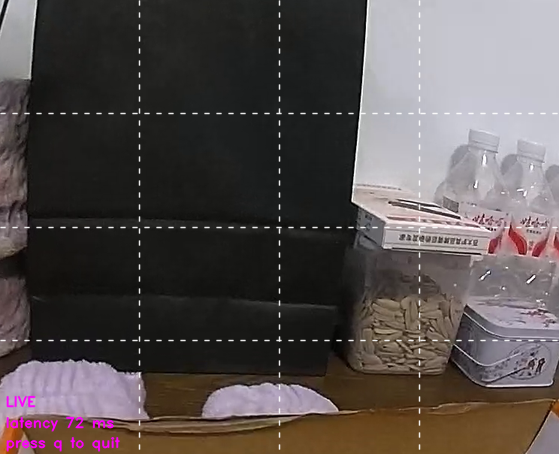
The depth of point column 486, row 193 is 54.3 cm.
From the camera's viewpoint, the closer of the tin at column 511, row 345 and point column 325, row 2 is point column 325, row 2.
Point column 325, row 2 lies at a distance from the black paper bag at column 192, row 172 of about 16.6 cm.
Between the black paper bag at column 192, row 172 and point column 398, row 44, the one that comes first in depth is the black paper bag at column 192, row 172.
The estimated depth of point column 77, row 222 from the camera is 41.2 cm.
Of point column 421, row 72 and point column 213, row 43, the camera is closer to point column 213, row 43.
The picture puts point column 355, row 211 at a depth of 44.4 cm.
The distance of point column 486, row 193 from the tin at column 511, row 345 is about 15.6 cm.
